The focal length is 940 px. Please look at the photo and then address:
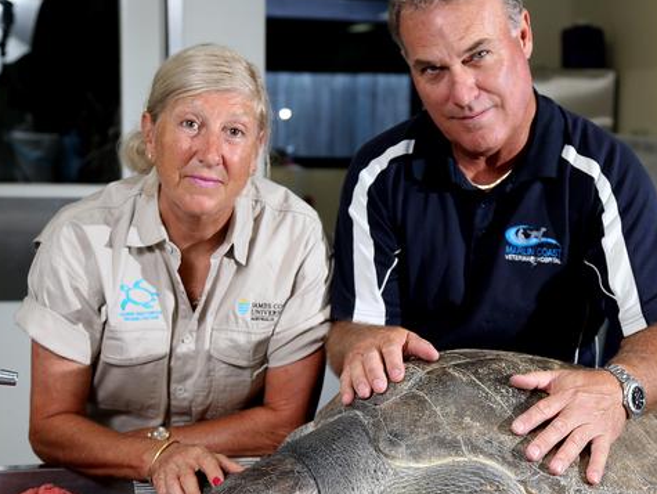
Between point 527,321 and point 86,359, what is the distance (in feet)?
2.66

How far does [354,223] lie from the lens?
69.3 inches

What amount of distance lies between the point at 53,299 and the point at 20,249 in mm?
1663

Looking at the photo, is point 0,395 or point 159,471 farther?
point 0,395

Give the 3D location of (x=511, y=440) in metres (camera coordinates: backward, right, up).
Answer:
(-1.23, 0.24, -0.26)

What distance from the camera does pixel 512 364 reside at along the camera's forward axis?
53.1 inches

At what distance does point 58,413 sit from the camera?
1.71 meters

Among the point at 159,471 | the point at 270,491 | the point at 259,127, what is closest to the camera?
the point at 270,491

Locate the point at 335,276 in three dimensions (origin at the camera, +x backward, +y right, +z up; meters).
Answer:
(-1.79, 0.01, -0.06)

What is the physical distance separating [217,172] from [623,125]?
4288 mm

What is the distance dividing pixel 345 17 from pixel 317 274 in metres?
4.11

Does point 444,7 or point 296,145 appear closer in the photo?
point 444,7

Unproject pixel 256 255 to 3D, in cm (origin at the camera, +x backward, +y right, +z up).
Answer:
(-179, -14, -2)

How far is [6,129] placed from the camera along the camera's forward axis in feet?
10.6

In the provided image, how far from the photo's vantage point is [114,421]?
184 cm

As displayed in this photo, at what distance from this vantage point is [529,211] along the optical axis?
1.66 metres

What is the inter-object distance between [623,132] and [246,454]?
4283 millimetres

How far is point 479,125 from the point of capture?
159 centimetres

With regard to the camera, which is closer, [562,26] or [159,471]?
[159,471]

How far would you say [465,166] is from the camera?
1.74 m

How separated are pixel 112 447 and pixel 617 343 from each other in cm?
93

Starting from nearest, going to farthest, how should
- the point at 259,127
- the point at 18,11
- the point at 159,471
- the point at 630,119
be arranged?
the point at 159,471, the point at 259,127, the point at 18,11, the point at 630,119

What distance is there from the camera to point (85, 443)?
1.60 meters
